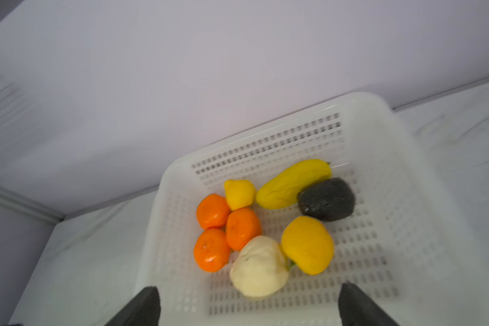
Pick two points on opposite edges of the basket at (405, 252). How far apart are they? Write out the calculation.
True span ≈ 35.3 cm
Opposite edges: (137, 281), (454, 206)
Span in the image = √((454 − 137)² + (281 − 206)²) = 326 px
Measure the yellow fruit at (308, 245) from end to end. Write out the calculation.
True span ≈ 5.4 cm
Opposite edges: (293, 261), (325, 227)
Span in the image = √((325 − 293)² + (261 − 227)²) = 47 px
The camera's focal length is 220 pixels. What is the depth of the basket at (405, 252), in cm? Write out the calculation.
Distance from the camera = focal length × true span / span in the image = 220 × 35.3 / 326 = 23.8 cm
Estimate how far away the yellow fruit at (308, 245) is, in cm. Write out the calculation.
Distance from the camera = focal length × true span / span in the image = 220 × 5.4 / 47 = 25.3 cm
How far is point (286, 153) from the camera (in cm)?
35.1
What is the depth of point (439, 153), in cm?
30.8
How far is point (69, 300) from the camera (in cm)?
47.2
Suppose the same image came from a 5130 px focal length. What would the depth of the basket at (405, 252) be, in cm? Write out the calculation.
Distance from the camera = focal length × true span / span in the image = 5130 × 35.3 / 326 = 555.5 cm
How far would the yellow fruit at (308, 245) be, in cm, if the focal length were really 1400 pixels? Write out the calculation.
Distance from the camera = focal length × true span / span in the image = 1400 × 5.4 / 47 = 160.9 cm
